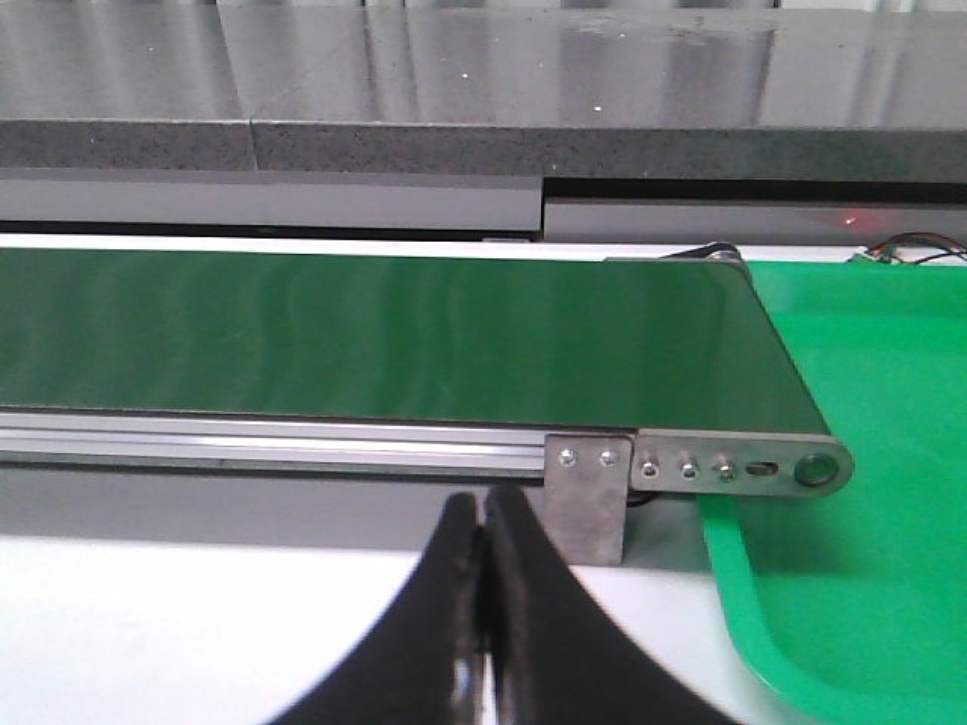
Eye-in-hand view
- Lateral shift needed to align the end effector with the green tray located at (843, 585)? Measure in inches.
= right by 5.7
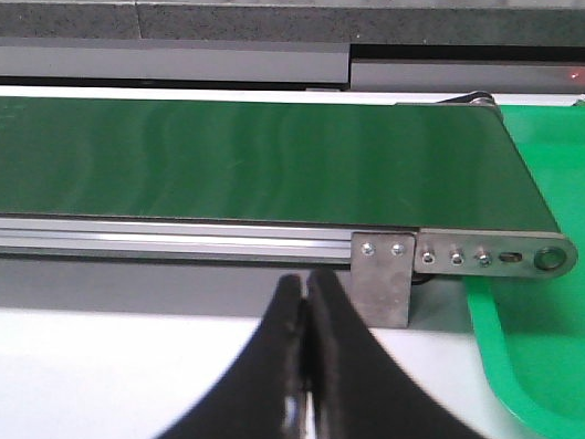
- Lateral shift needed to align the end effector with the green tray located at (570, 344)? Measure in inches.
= right by 5.7
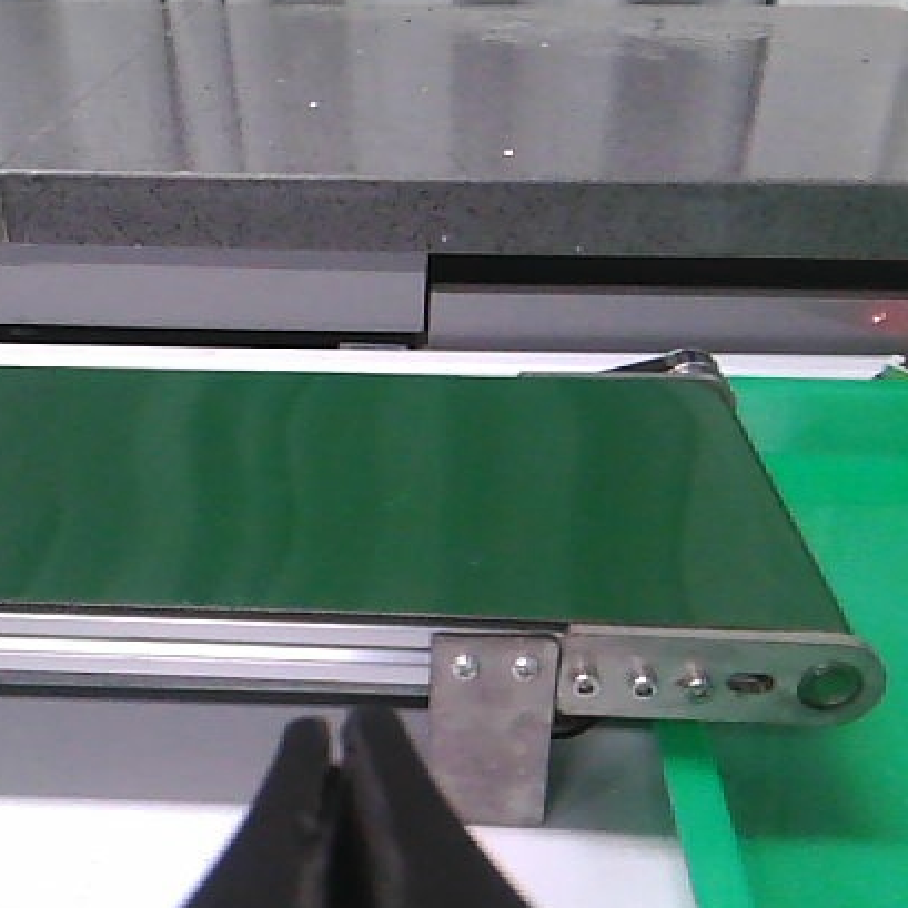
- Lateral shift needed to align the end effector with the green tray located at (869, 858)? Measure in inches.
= right by 5.7
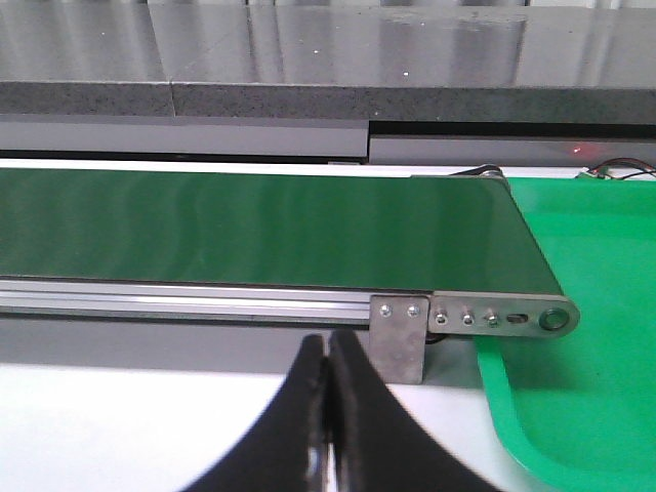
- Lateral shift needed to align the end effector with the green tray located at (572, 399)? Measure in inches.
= right by 5.7
